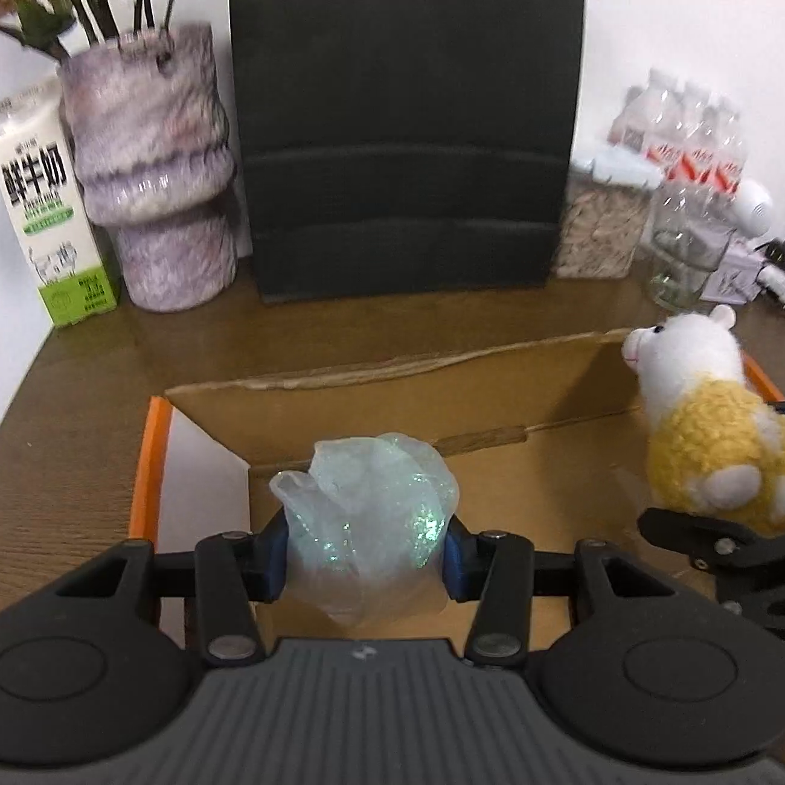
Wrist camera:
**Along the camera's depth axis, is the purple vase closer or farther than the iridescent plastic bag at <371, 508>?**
farther

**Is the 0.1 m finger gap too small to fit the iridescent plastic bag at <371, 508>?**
nope

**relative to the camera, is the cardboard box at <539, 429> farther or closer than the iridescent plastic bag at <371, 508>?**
farther

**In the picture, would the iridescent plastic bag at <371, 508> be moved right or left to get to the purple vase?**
left

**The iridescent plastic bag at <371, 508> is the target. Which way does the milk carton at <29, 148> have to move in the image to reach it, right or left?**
right

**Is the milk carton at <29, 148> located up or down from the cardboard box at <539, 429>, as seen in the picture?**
up

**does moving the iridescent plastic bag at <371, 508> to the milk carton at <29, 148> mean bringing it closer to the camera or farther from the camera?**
farther

